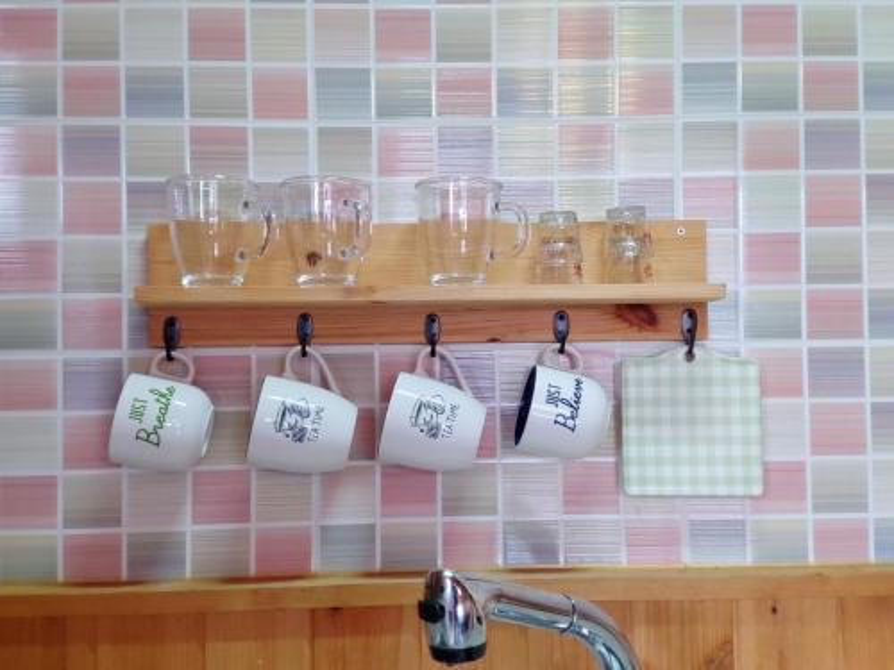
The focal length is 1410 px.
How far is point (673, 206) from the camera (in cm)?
122.6
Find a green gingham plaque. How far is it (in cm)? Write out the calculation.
Pixel: (691, 424)
Endpoints: (653, 356), (730, 494)
Size in the image = √((730 - 653)² + (494 - 356)²) = 158 px
Physical size ≈ 13.6 cm
Depth = focal length · physical size / size in the image = 1410 · 13.6 / 158 = 121.4 cm
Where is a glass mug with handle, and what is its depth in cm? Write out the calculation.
Pixel: (217, 227)
Endpoints: (208, 175), (226, 284)
Size in the image = √((226 - 208)² + (284 - 175)²) = 110 px
Physical size ≈ 8.9 cm
Depth = focal length · physical size / size in the image = 1410 · 8.9 / 110 = 114.1 cm
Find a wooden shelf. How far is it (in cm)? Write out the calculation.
Pixel: (413, 297)
Endpoints: (140, 302), (725, 292)
Size in the image = √((725 - 140)² + (302 - 292)²) = 585 px
Physical size ≈ 49.9 cm
Depth = focal length · physical size / size in the image = 1410 · 49.9 / 585 = 120.3 cm
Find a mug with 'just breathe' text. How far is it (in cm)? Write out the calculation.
Pixel: (161, 418)
Endpoints: (140, 467), (188, 360)
Size in the image = √((188 - 140)² + (467 - 360)²) = 117 px
Physical size ≈ 9.6 cm
Depth = focal length · physical size / size in the image = 1410 · 9.6 / 117 = 115.7 cm
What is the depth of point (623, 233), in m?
1.193
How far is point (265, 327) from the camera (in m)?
1.201
